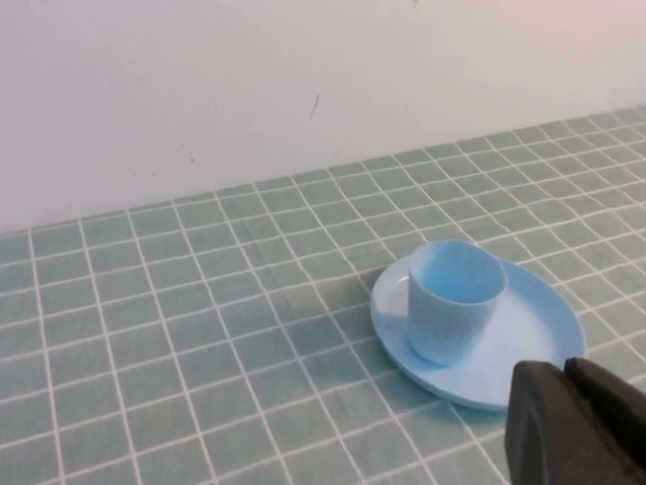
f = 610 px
Now determine: the plate seen at (534,327) or the surface at (566,87), which is farther from the camera? Use a full sentence.
In this photo, of the plate seen at (534,327) and the surface at (566,87), the more distant one is the surface at (566,87).

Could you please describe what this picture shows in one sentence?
A light blue cup sits on a light blue plate on a green tiled surface with pale grid lines, with a plain pale wall behind and part of a dark gripper at the bottom right.

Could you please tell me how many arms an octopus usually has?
An octopus usually has eight arms.

From where the camera stands, is the surface at (175,419) or the surface at (564,346) closer? Use a full sentence.
Between the surface at (175,419) and the surface at (564,346), the lens is nearest to the surface at (175,419).

Can you estimate how far the surface at (564,346) is from the plate seen at (534,327) in cm? Use a full sentence.
The plate seen at (534,327) and the surface at (564,346) are 2.9 centimeters apart.

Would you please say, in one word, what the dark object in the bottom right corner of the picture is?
Gripper

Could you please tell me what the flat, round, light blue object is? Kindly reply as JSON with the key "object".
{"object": "plate"}

